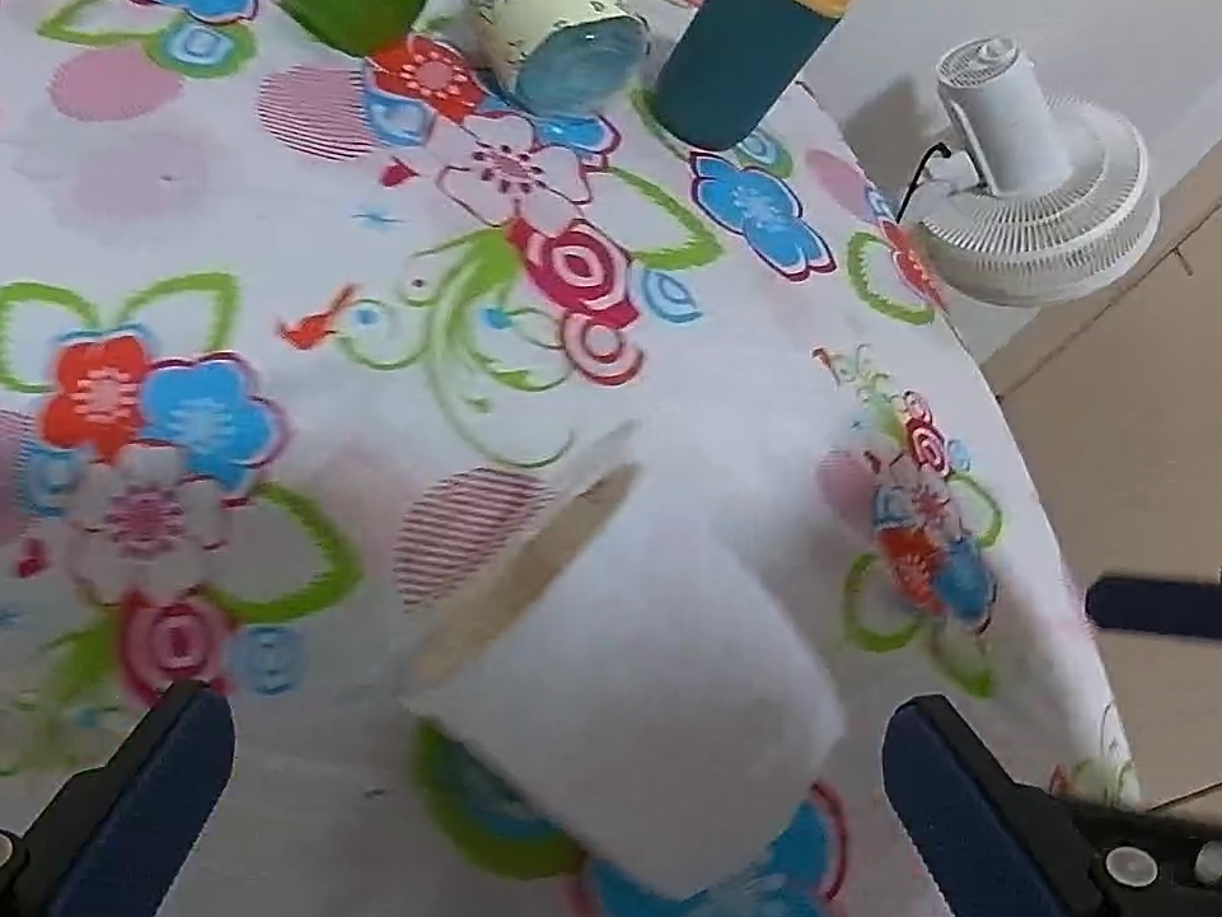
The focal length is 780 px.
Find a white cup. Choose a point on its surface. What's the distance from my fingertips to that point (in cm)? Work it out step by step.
Where the fingertips would meet: at (551, 667), depth ≈ 13.1 cm
White cup: at (623, 684), depth ≈ 13.0 cm
Forward = object depth − fingertip depth = 13.0 − 13.1 = -0.1 cm
Right of the fingertips ≈ 1.2 cm
Down from the fingertips ≈ 0.3 cm
Straight-line distance = √(forward² + right² + down²) = √((-0.1)² + 1.2² + 0.3²) = 1.2 cm
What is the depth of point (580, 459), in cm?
22.7
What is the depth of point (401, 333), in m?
0.224
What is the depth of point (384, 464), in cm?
20.0
